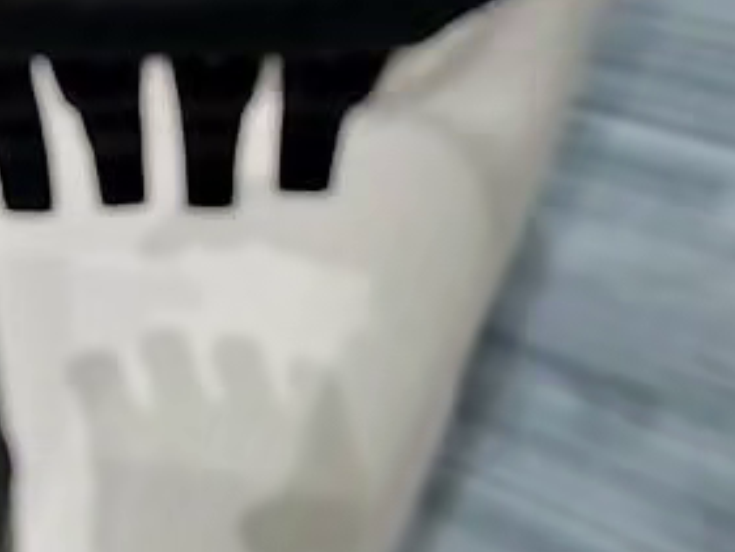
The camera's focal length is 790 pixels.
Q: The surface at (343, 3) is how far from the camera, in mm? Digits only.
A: 69
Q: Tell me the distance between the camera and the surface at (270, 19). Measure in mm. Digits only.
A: 69
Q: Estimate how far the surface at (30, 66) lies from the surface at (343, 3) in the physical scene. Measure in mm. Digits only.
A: 54
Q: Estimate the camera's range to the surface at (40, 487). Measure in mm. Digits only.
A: 229
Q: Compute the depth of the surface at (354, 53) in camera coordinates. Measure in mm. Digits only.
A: 87
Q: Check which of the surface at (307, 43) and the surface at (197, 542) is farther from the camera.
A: surface at (197, 542)
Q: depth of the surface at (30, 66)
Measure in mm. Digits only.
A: 100
